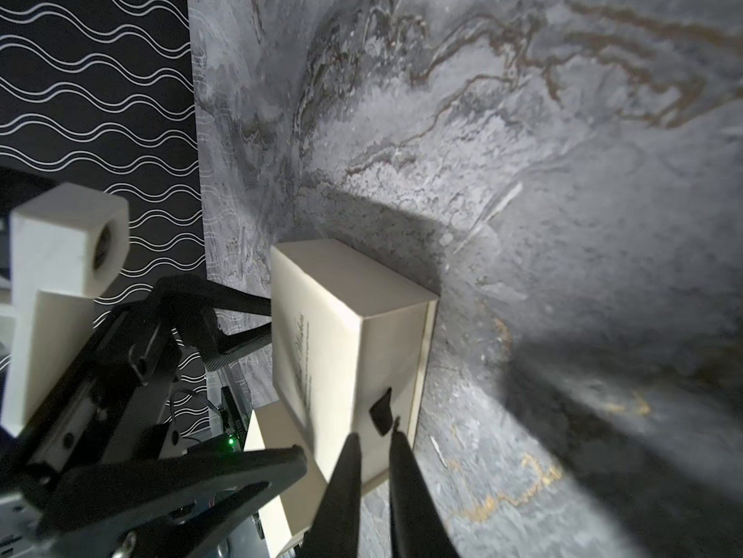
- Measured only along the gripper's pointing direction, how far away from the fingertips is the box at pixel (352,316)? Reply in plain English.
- The box at pixel (352,316) lies ahead of the gripper tips, along the gripper axis, by 1.9 cm.
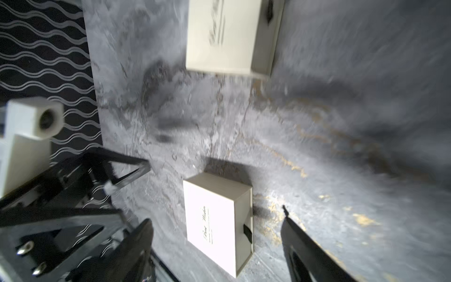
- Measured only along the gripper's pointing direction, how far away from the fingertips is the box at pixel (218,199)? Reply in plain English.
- The box at pixel (218,199) lies ahead of the gripper tips, along the gripper axis, by 5.8 cm.
